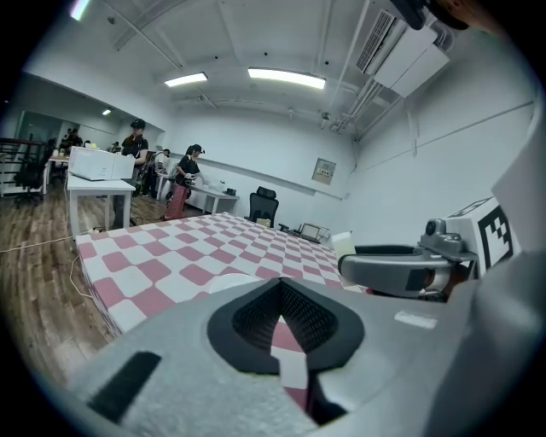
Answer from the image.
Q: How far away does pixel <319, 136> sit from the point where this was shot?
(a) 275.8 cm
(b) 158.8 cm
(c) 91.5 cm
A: a
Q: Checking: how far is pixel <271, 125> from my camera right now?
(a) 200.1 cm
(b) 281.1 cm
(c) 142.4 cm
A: b
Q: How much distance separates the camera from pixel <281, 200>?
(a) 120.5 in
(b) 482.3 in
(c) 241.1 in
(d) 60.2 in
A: a
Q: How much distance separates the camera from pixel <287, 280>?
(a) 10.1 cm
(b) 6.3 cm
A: a
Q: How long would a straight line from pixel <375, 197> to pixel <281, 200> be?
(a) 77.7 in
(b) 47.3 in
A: a
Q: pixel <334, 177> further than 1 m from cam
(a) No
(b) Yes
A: b
